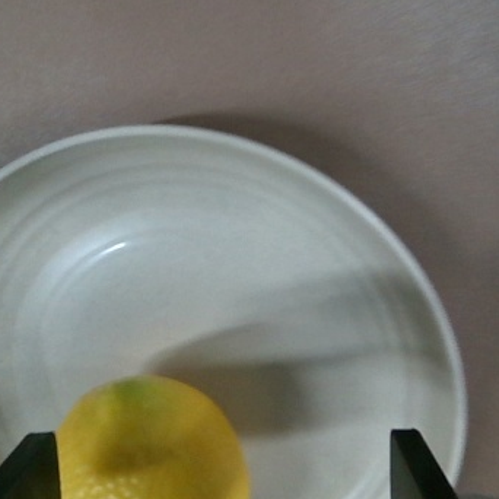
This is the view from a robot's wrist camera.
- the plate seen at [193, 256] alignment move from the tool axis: 1.3 centimeters to the left, then 4.8 centimeters up
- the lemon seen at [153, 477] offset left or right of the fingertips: 2.0 centimeters to the left
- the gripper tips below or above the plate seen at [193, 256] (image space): below
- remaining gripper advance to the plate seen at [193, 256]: 3.4 centimeters
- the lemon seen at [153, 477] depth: 15.7 centimeters
